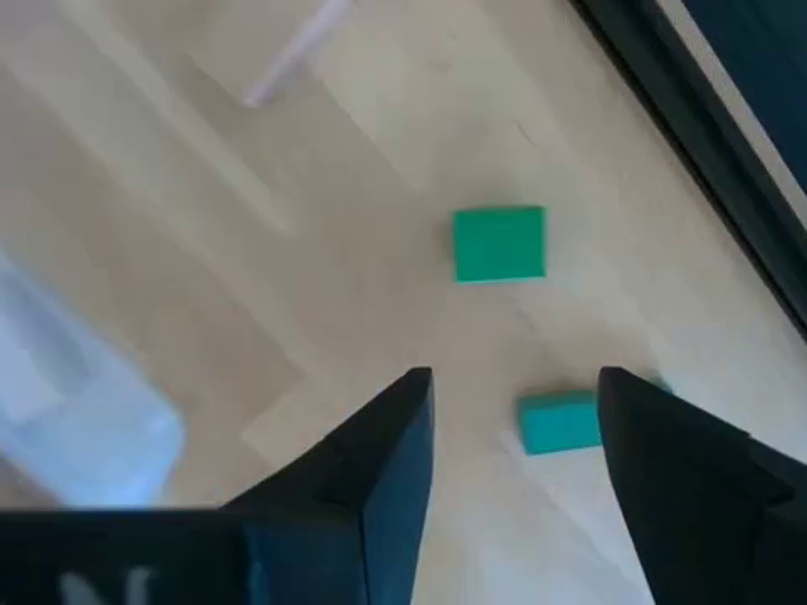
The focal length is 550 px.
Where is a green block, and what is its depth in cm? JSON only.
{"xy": [500, 246], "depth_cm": 23.1}
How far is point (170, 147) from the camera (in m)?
0.229
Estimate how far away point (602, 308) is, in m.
0.261
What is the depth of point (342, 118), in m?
0.232
